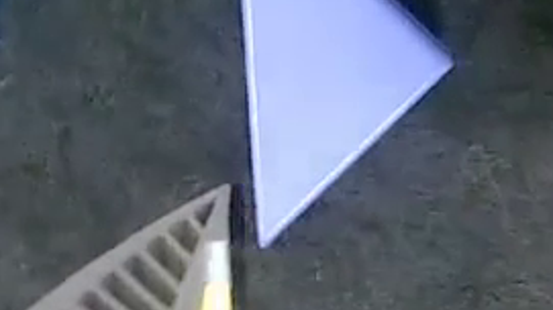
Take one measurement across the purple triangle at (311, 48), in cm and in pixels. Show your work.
Real size: about 3.4 cm
Edge pixels: (243, 53), (439, 40)
Size in the image = sqrt((439 - 243)^2 + (53 - 40)^2) = 196 px
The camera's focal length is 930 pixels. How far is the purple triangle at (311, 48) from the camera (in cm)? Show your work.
Distance = focal length * real size / size in the image = 930 * 3.4 / 196 = 16.1 cm
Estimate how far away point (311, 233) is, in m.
0.186
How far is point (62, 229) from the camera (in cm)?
18.8
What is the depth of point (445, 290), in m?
0.190
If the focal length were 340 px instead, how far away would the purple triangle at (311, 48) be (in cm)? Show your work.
Distance = focal length * real size / size in the image = 340 * 3.4 / 196 = 5.9 cm
